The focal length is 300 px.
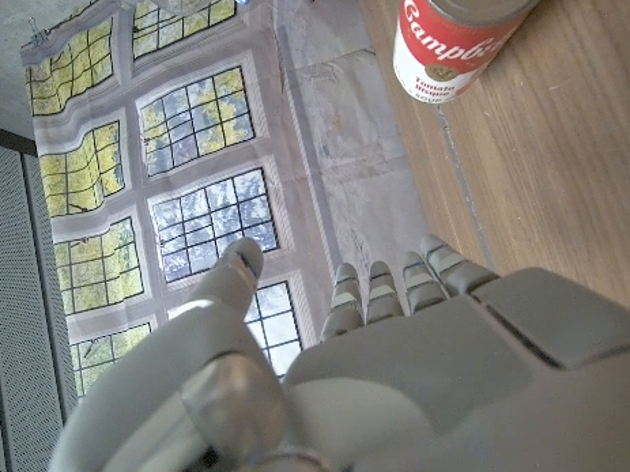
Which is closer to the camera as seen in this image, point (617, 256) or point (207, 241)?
point (617, 256)

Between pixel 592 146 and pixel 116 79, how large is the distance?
0.97 metres

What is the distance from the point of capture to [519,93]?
193mm

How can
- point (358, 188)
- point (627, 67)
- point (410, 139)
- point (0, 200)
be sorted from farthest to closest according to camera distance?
point (0, 200) → point (358, 188) → point (410, 139) → point (627, 67)

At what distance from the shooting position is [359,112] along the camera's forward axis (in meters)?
0.64

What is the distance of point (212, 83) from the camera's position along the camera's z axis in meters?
0.72

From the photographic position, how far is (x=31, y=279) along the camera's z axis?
4.492 feet

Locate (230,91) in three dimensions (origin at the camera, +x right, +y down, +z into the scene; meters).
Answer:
(-0.186, -0.297, 0.702)

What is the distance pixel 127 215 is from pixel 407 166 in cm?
64.6

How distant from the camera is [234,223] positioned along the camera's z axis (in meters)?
0.66

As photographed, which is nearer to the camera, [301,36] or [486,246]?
[486,246]

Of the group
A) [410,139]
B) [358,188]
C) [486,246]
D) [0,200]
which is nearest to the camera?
[486,246]

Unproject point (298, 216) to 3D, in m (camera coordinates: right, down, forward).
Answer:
(-0.031, -0.036, 0.632)

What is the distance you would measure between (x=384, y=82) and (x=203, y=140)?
0.41 meters

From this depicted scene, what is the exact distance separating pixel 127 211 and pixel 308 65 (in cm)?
51.8

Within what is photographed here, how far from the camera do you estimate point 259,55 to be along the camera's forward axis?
0.70 meters

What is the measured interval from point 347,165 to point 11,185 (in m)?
1.58

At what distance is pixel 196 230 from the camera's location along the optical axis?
683mm

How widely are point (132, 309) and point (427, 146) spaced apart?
2.310 feet

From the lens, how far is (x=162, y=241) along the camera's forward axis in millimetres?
704

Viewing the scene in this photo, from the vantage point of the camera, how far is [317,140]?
25.52 inches

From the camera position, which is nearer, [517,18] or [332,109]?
[517,18]

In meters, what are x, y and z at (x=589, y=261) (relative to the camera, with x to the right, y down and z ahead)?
(0.163, 0.014, 0.168)
